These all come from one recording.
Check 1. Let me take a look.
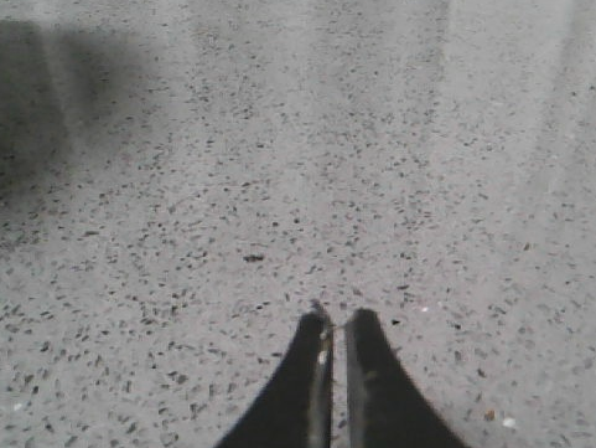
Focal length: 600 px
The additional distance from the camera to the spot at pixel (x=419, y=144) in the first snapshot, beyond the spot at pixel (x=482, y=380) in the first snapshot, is 87 mm.
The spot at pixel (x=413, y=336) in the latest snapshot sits 169 mm from the camera.
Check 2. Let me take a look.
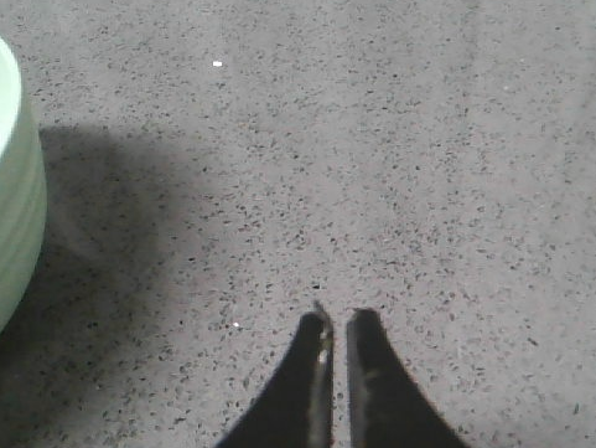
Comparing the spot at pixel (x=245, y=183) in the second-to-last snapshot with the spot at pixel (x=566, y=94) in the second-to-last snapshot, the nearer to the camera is the spot at pixel (x=245, y=183) in the second-to-last snapshot.
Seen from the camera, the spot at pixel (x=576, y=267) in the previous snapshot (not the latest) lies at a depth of 189 mm.
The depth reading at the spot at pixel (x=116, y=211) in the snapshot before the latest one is 212 mm.
